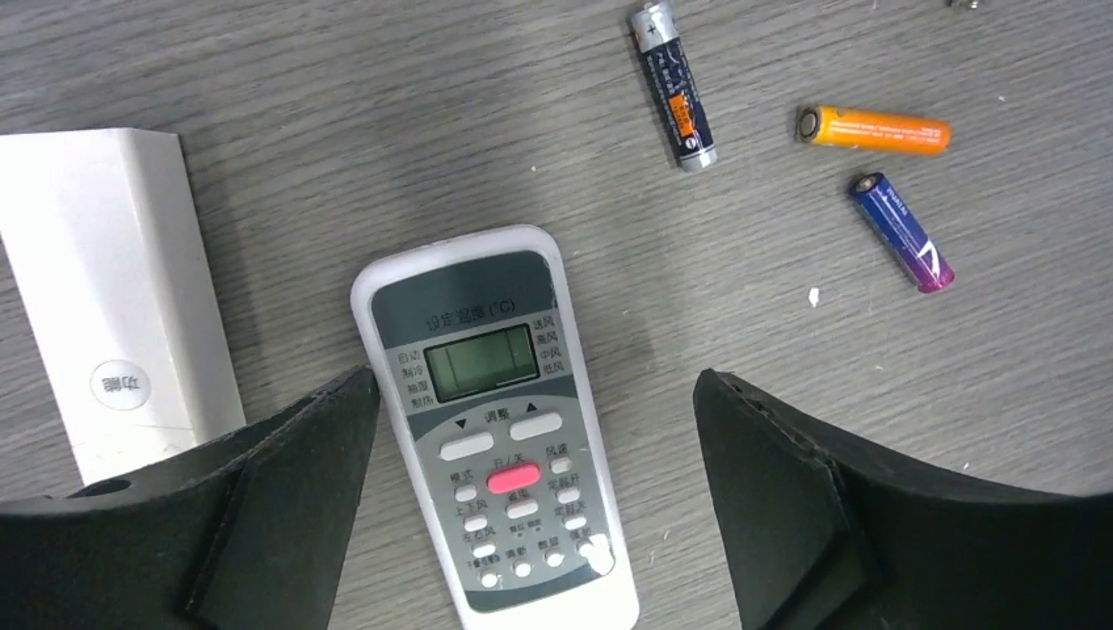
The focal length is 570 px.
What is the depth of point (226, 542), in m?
0.08
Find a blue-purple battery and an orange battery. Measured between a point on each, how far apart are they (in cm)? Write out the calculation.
Blue-purple battery: at (886, 210), depth ~ 16.5 cm
Orange battery: at (828, 125), depth ~ 15.4 cm
Offset across the image ~ 3.1 cm
Depth offset = 16.5 - 15.4 = 1.1 cm
Total distance = sqrt(offset across the image**2 + depth offset**2) = sqrt(3.1**2 + 1.1**2) = 3.3 cm
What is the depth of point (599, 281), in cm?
16.4
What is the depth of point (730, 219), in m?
0.17
